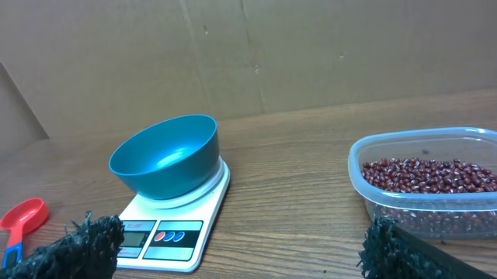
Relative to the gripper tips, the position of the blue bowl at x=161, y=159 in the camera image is higher.
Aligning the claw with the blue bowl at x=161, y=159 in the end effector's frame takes 6.2 inches to the left and 6.0 inches down.
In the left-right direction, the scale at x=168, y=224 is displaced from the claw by 4.2 inches to the left.
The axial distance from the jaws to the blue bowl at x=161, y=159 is 12.9 inches.
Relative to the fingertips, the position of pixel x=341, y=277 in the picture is lower.
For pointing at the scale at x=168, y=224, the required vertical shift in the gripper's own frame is down.
